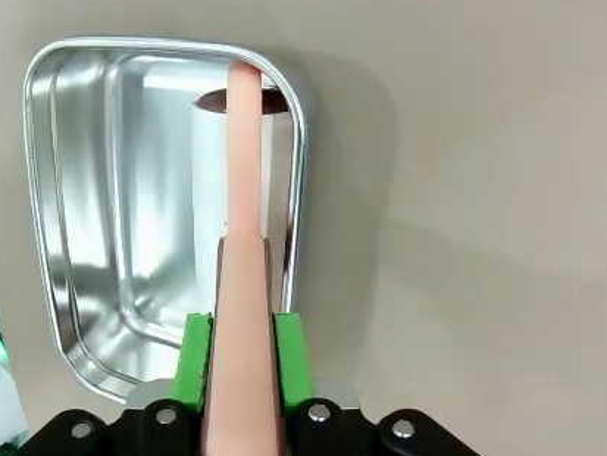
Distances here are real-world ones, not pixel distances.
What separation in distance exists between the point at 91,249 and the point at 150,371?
0.249 feet

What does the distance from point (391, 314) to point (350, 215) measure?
5.5 centimetres

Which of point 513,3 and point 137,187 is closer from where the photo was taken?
point 513,3

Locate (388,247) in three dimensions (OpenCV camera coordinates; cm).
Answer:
(4.0, 0.9, 24.9)

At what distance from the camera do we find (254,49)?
0.231 metres

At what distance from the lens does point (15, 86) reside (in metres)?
0.274

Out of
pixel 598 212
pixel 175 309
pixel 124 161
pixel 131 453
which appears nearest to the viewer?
pixel 131 453

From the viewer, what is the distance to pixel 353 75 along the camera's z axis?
223mm

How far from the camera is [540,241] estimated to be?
0.227 meters

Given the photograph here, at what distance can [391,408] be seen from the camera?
0.285m

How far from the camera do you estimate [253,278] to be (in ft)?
0.480

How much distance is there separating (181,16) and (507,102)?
152 mm

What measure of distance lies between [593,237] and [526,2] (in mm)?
107

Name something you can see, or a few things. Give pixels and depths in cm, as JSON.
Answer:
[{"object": "pinkish handle", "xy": [243, 193], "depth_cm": 16.6}]

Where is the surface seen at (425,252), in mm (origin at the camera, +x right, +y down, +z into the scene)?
(57, 11, 245)

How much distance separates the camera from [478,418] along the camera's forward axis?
27.2cm

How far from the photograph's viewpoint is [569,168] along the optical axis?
0.211 m

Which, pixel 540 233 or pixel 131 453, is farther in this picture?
pixel 540 233
